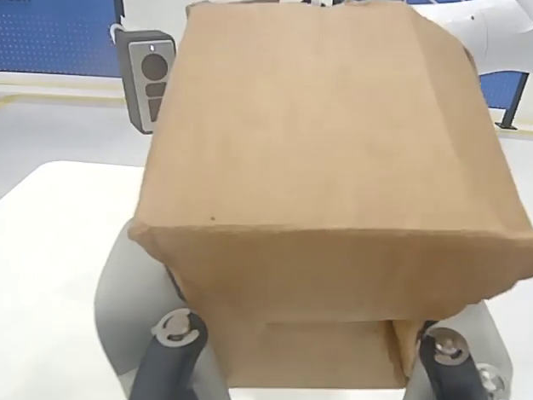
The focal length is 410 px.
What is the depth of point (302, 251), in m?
0.07
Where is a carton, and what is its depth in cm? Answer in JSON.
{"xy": [322, 128], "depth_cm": 8.3}
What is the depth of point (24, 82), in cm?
290.7
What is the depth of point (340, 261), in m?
0.08
